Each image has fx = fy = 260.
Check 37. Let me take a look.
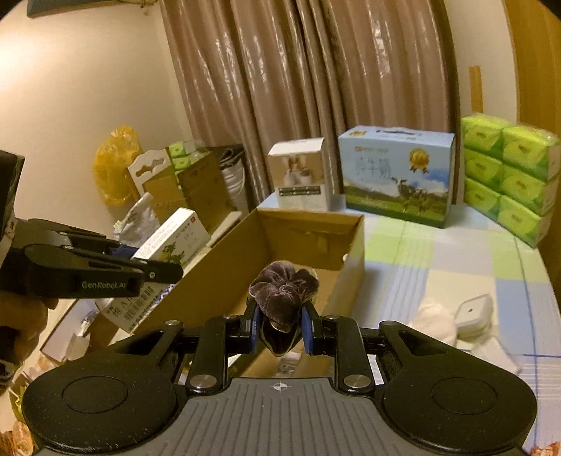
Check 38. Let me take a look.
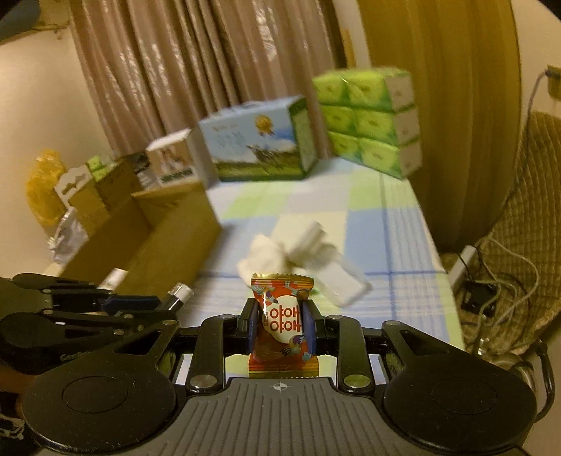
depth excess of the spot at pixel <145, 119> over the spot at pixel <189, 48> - 313 mm
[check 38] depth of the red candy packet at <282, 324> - 130 mm
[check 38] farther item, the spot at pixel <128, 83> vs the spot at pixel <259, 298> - The spot at pixel <128, 83>
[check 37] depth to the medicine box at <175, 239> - 225 mm
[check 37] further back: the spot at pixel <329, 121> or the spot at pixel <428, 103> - The spot at pixel <329, 121>
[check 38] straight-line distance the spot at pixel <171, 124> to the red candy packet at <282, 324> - 1796 mm
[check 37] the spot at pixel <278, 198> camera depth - 687 mm
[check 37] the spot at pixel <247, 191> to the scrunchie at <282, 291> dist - 1748 mm
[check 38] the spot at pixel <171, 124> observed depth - 1541 mm
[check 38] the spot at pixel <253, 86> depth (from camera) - 1344 mm
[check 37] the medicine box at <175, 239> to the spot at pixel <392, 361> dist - 205 mm
